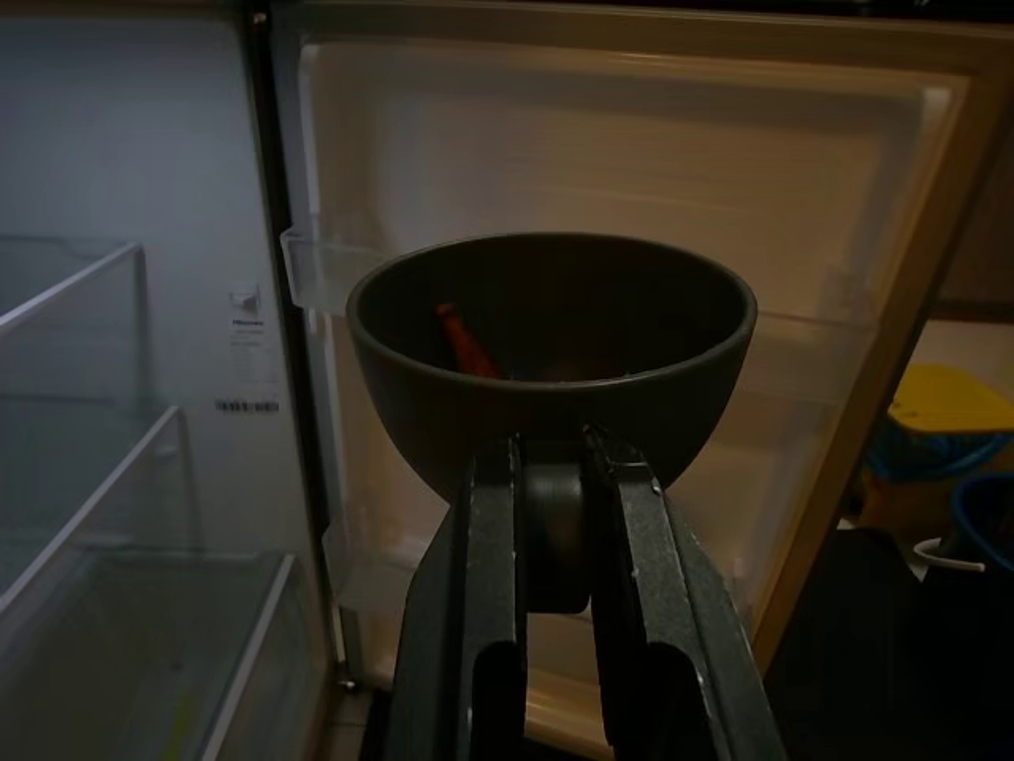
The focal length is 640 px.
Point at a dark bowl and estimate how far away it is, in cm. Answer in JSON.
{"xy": [618, 333], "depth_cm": 18.5}
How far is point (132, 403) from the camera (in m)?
0.63
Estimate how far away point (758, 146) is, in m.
0.43
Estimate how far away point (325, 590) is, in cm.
76.4
